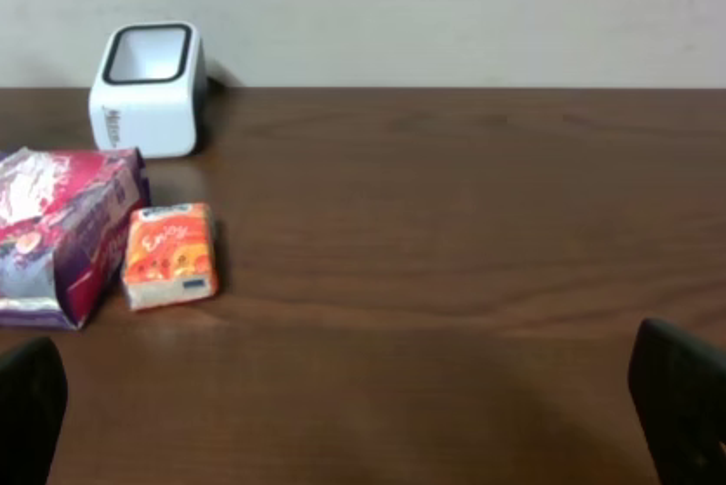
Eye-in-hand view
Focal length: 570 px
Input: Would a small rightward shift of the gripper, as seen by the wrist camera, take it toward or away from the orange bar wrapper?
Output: away from
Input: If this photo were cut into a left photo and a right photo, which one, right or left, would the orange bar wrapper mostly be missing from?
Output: right
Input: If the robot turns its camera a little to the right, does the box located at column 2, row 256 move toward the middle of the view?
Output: no
